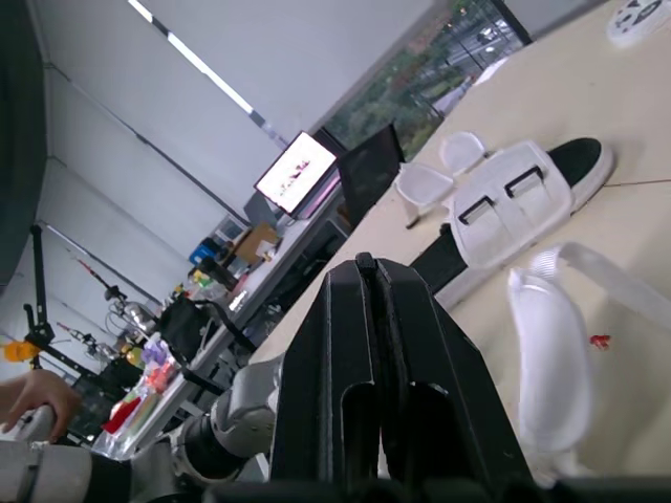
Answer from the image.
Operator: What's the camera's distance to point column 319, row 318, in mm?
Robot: 73 millimetres
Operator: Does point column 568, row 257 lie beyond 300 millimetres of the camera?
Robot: no
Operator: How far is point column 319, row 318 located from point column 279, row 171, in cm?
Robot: 174.8 centimetres
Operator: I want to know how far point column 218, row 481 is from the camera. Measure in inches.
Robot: 13.7 inches
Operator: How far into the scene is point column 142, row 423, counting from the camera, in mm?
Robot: 1329 millimetres
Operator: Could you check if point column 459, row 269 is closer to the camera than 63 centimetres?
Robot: yes
